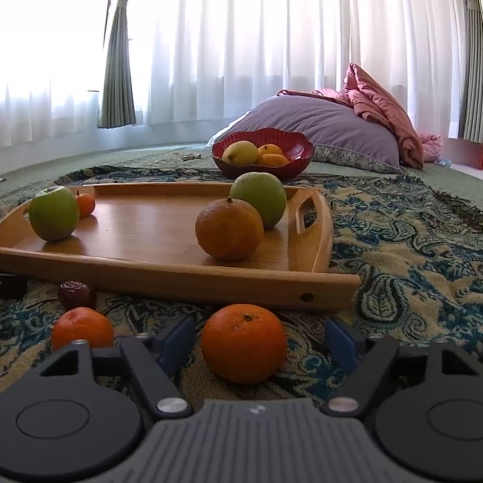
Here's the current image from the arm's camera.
**Question:** With scissors working up from the picture's bottom, which of the orange at column 243, row 339 or the tangerine at column 86, row 202 do they reach first?
**Answer:** the orange

**Question:** Suppose the camera were aimed squarely at the tangerine at column 86, row 202. Which way, left or right, should it pan to center the orange at column 243, row 339?
**Answer:** right

**Question:** Suppose the image is rotated 180 degrees. Which of the orange at column 243, row 339 or the tangerine at column 86, row 202 would end up nearer the top edge?
**Answer:** the orange

**Question:** Suppose the planner flips the frame vertically. Which side, left or right, holds the green apple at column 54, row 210?
**Answer:** left

**Question:** A speaker who always confuses left and right asks for 'the left one' of the orange at column 243, row 339 and the green apple in this picture. Which do they actually want, the green apple or the orange at column 243, row 339?
**Answer:** the orange

